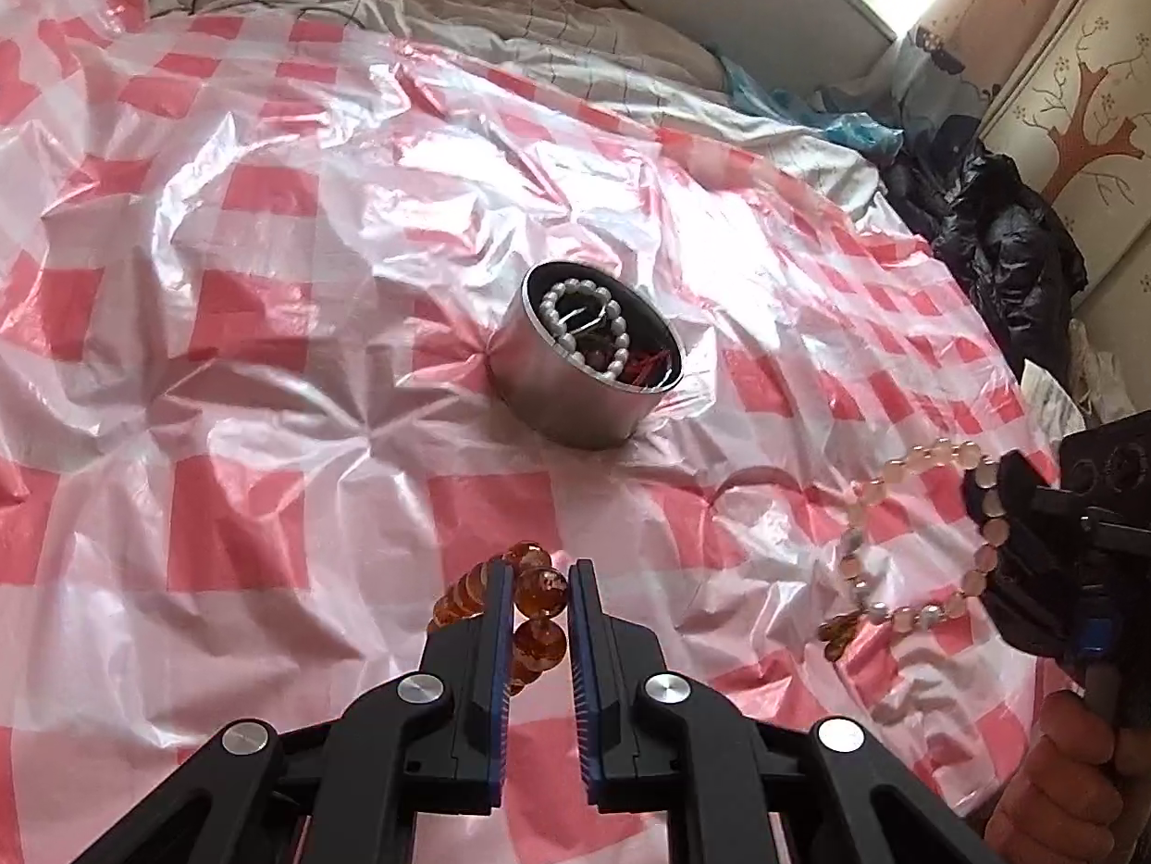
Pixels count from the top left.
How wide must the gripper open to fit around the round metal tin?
89 mm

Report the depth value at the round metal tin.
280 mm

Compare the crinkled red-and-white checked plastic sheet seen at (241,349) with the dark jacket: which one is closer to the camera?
the crinkled red-and-white checked plastic sheet

